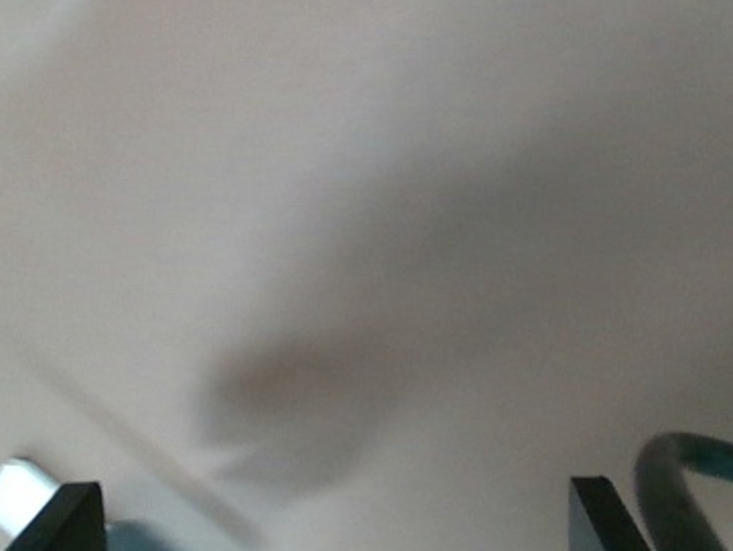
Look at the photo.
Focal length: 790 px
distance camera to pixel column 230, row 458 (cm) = 61.8
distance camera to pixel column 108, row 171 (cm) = 51.8
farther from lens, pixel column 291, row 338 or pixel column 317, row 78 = pixel column 291, row 338
